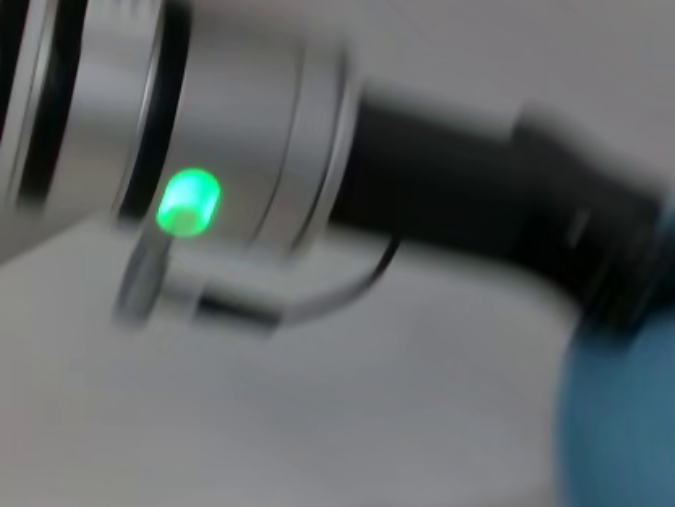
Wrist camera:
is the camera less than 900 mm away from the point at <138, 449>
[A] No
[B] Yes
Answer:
B
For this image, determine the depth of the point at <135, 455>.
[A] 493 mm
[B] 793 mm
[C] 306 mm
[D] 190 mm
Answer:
A
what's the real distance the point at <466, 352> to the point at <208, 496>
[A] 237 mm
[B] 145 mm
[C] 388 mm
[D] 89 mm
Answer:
B
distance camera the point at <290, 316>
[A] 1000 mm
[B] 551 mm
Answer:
B
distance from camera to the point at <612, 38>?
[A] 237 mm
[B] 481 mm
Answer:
B
